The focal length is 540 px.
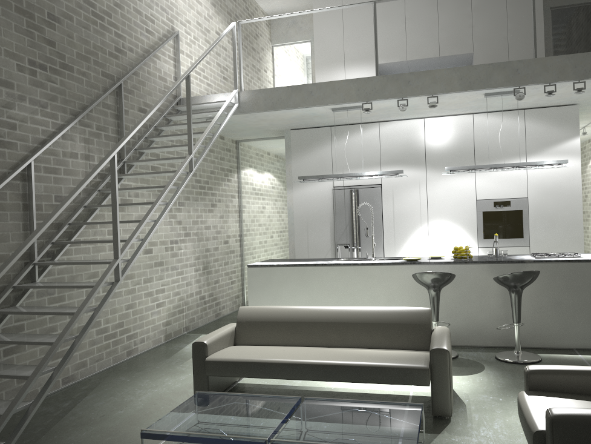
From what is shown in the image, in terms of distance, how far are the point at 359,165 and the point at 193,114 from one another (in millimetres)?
2758

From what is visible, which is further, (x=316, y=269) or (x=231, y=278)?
(x=231, y=278)

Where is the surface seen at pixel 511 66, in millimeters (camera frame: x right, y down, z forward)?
(2548, -1827, 6342)

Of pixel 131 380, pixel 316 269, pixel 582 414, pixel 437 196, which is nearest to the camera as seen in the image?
pixel 582 414

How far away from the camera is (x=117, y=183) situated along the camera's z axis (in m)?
4.52

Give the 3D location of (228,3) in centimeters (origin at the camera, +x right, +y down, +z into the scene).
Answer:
(-118, -386, 951)

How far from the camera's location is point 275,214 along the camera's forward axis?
9.42 meters

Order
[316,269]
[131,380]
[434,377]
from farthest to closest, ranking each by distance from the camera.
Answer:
1. [316,269]
2. [131,380]
3. [434,377]

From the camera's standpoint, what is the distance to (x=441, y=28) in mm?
10040

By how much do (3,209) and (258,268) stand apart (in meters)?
3.12

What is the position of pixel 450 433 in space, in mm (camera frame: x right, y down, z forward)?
(1073, 1463, 3718)

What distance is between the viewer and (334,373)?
4.11m

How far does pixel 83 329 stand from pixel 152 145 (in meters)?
3.17

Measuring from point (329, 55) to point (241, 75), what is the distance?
387 centimetres

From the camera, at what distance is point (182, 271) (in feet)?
24.6

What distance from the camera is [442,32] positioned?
1003cm

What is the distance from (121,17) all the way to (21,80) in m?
1.94

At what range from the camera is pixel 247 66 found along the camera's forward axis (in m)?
10.3

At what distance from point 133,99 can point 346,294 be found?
11.4 feet

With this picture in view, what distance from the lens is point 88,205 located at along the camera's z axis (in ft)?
18.3

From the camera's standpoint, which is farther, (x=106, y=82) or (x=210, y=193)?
(x=210, y=193)

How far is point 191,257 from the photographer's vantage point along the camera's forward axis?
7.77 metres

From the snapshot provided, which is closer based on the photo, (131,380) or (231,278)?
(131,380)
